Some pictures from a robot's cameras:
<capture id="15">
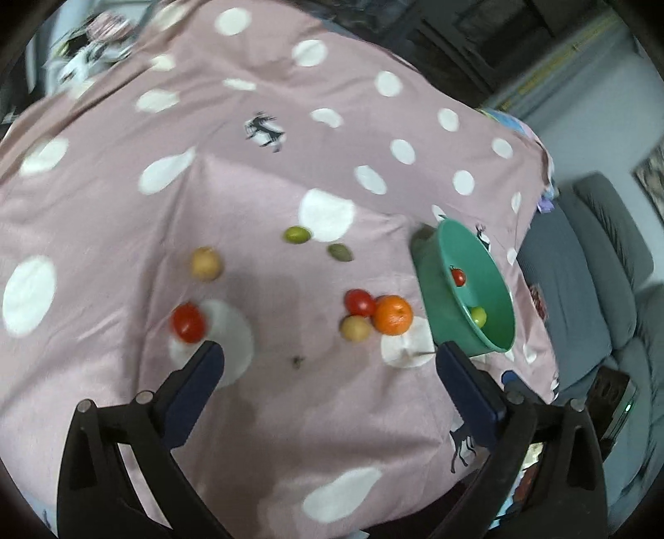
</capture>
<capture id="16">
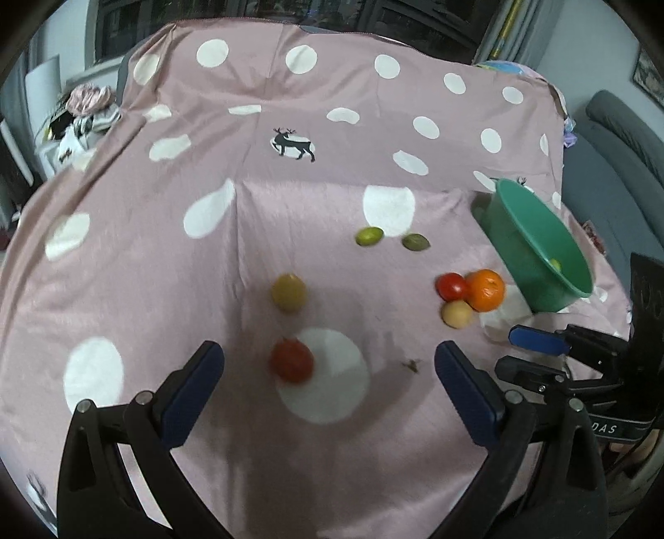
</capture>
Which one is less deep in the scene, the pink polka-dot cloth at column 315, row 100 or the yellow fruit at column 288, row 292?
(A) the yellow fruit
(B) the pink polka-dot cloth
A
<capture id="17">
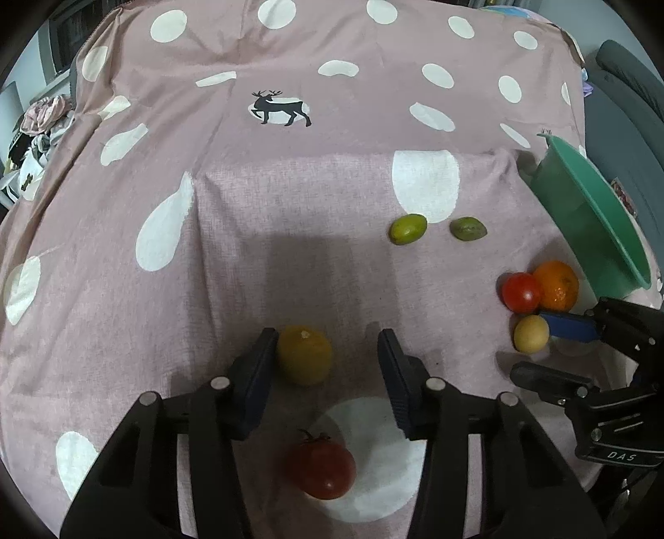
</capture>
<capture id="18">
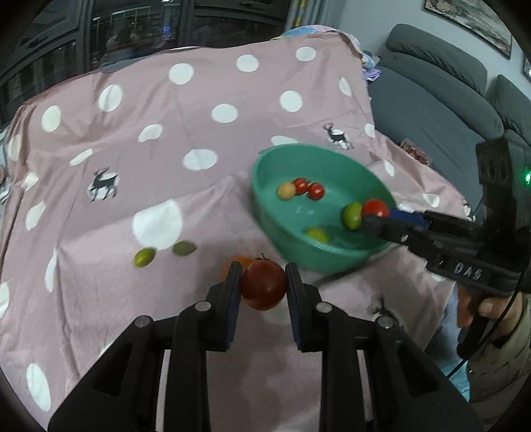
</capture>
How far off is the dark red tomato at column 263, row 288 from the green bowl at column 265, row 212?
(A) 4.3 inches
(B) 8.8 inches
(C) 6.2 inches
A
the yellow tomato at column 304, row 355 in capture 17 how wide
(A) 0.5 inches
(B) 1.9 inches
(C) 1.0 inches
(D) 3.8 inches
C
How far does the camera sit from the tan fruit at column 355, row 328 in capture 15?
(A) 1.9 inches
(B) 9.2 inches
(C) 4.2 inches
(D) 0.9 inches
B
